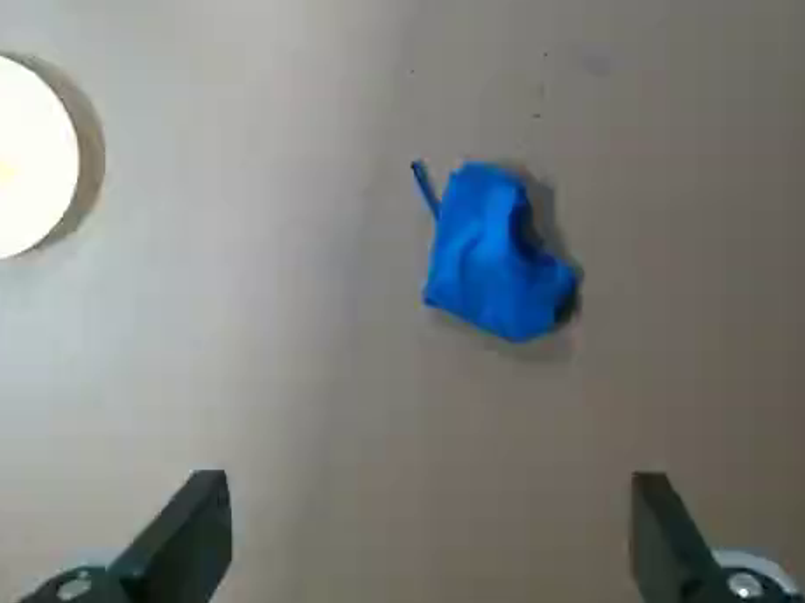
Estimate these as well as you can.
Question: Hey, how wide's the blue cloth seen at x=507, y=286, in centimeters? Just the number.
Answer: 13.7

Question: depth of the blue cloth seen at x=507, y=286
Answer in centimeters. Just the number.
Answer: 58.8

